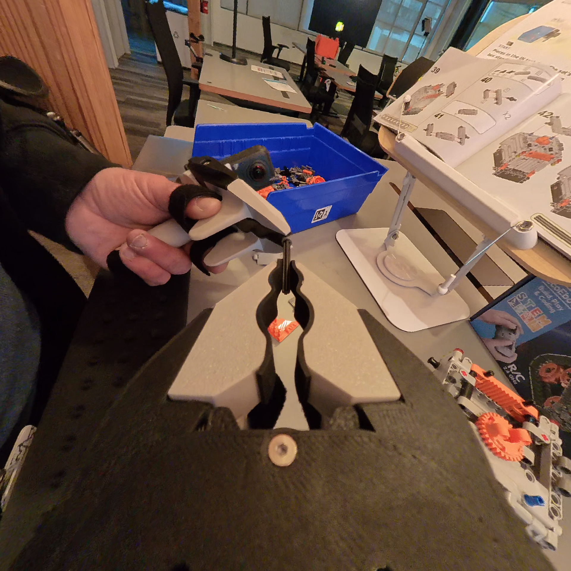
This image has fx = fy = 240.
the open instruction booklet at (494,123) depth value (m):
0.269
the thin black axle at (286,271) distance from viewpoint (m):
0.130
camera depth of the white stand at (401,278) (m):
0.401
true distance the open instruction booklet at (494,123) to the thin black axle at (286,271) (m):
0.323
